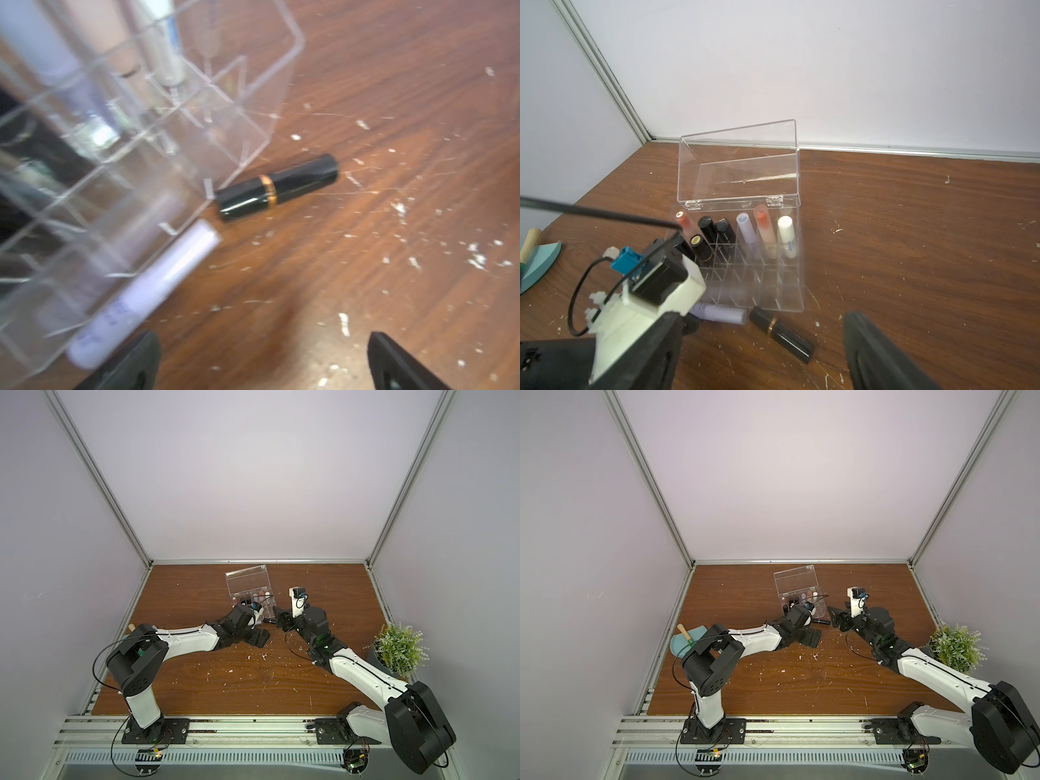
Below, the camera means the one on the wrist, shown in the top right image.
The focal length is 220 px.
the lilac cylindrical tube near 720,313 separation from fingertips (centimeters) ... 21.8
